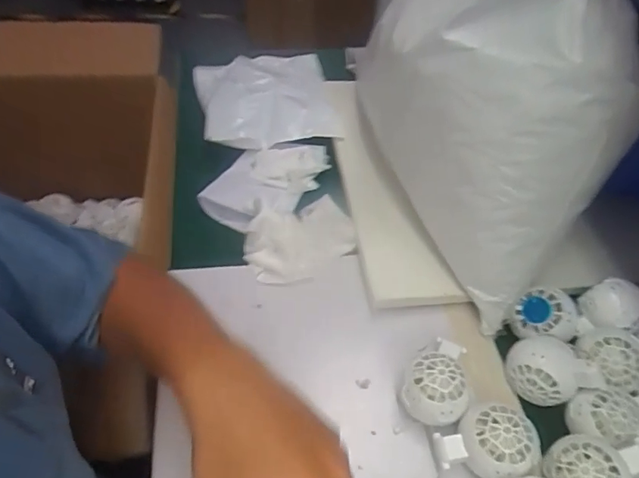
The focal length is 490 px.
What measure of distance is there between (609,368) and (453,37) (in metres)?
0.333

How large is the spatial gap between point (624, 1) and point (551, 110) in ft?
0.351

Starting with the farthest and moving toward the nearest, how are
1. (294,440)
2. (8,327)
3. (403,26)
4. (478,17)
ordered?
(403,26)
(478,17)
(8,327)
(294,440)

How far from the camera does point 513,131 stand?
16.75 inches

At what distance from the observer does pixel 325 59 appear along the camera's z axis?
0.834 meters

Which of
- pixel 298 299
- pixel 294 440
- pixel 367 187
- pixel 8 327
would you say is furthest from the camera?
pixel 367 187

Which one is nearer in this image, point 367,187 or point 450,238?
point 450,238

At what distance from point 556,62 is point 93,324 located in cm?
42.1

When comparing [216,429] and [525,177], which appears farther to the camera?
[525,177]

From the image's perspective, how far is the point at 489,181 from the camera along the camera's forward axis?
1.476 ft

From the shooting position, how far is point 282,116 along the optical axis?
660 millimetres

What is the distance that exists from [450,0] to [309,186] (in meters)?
0.263

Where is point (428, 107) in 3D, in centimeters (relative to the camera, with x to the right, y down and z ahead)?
(10.3, -12.5, 46.4)

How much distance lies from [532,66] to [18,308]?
41.6cm

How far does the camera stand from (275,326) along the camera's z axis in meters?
0.514

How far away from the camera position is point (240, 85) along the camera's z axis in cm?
69.1

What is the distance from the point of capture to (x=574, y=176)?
437 millimetres

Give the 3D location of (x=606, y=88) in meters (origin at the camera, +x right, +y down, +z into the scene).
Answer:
(0.236, -0.124, 0.402)

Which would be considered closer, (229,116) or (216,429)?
(216,429)

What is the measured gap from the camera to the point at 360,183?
63.3 centimetres

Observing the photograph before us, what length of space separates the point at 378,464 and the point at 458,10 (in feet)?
1.323

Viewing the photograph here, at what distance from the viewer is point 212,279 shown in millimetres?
542

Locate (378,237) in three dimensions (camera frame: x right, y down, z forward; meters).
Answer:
(0.073, -0.002, 0.608)
